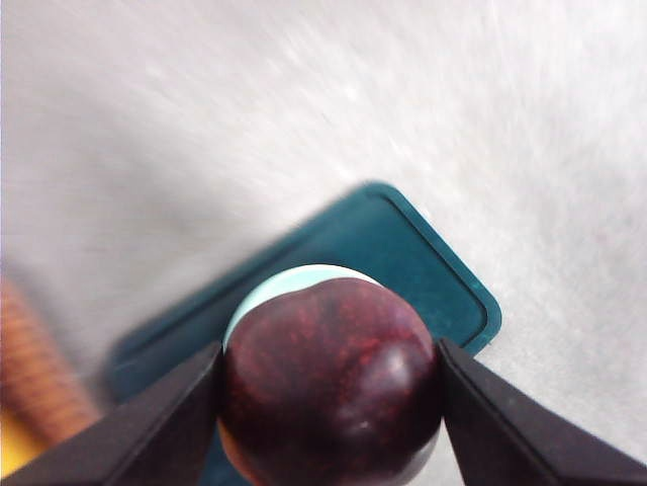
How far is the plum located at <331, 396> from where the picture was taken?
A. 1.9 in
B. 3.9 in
B
